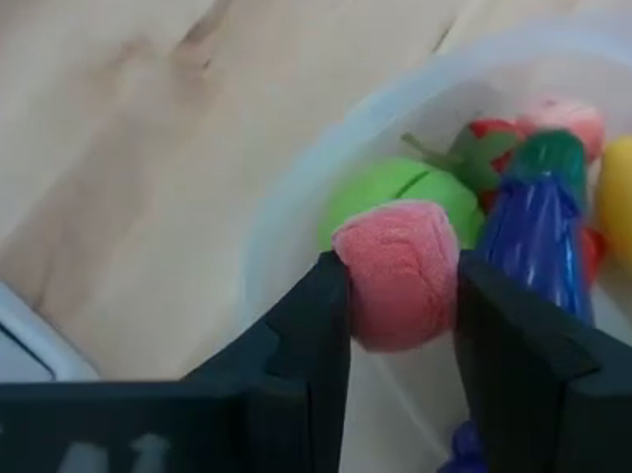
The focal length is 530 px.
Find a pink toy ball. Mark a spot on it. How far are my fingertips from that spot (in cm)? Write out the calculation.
Where the fingertips would meet: at (398, 276), depth ≈ 11.0 cm
Pink toy ball: at (397, 246), depth ≈ 9.8 cm
Ahead = object depth - fingertip depth = 9.8 - 11.0 = -1.2 cm
Right of the fingertips ≈ -0.1 cm
Down from the fingertips ≈ -0.8 cm
Total distance = √(ahead² + right² + down²) = √((-1.2)² + (-0.1)² + (-0.8)²) = 1.4 cm
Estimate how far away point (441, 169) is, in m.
0.177
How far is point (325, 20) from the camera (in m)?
0.230
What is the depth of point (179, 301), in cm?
19.7
